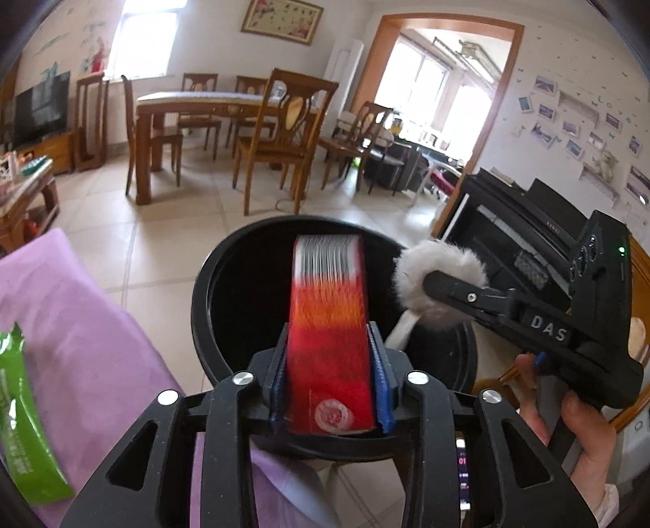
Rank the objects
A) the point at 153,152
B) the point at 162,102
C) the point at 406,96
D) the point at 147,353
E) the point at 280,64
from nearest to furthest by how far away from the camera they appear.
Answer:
the point at 147,353, the point at 162,102, the point at 153,152, the point at 280,64, the point at 406,96

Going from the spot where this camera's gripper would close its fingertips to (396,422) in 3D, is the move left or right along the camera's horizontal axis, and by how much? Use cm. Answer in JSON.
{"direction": "right", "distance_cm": 2.2}

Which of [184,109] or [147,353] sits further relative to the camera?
[184,109]

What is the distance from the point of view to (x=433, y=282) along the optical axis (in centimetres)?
18.4

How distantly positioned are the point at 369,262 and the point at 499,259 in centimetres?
138.6

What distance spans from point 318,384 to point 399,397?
0.034 metres

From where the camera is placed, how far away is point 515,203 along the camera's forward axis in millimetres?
1179

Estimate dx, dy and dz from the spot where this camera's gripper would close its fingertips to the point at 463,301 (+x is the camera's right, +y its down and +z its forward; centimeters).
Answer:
(9.8, -1.5, 3.0)

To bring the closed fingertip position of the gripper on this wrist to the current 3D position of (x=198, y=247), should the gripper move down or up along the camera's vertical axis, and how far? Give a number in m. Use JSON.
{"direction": "up", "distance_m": 0.189}

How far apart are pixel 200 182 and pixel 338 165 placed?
175.5 centimetres

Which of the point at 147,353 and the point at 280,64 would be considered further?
the point at 280,64

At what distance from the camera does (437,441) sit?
50mm

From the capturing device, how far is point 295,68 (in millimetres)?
2578

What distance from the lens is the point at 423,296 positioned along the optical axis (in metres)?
0.192

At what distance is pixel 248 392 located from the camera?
75 millimetres

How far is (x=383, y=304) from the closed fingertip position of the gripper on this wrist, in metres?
0.250

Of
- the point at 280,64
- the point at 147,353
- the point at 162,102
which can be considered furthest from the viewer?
the point at 280,64

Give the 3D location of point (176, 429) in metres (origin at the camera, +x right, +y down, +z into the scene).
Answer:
(-0.044, 0.046, 0.054)

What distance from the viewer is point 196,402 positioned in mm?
73

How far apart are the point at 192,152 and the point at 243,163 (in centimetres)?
81.2

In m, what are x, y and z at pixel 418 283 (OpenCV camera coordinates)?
(0.074, 0.008, 0.193)

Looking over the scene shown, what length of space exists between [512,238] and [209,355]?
5.629 ft

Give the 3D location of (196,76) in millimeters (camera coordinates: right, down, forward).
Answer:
(-1555, -2343, 1991)

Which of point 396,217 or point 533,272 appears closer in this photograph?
point 533,272

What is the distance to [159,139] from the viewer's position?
1473 mm

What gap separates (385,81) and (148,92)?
344.7 cm

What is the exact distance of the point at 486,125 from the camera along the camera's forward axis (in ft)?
5.276
